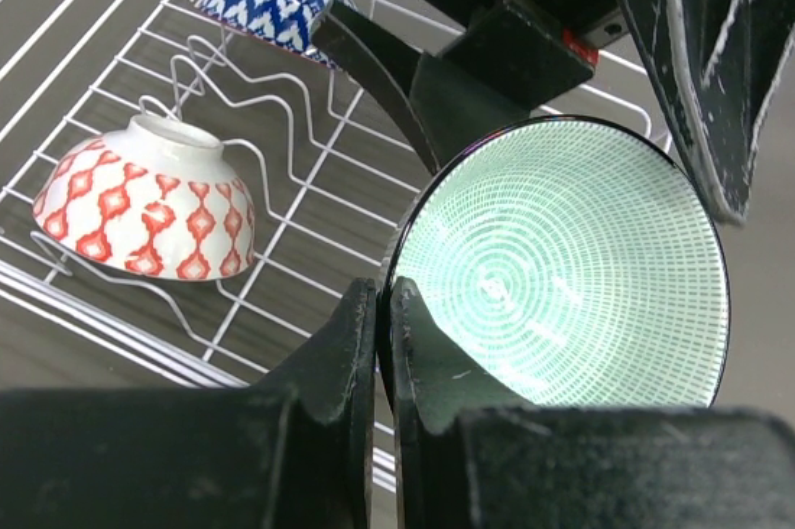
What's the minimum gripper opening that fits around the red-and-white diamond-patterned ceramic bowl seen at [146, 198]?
~101 mm.
